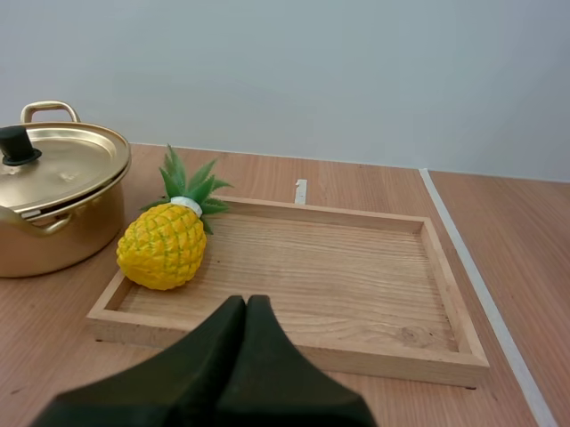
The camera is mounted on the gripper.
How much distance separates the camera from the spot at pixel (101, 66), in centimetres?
43.1
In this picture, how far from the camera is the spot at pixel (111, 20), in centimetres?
39.9
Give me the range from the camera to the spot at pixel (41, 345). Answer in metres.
0.234
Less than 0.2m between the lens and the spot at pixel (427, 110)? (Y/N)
N
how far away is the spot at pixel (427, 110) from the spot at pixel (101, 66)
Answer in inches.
16.3
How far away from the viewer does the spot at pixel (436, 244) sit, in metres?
0.307
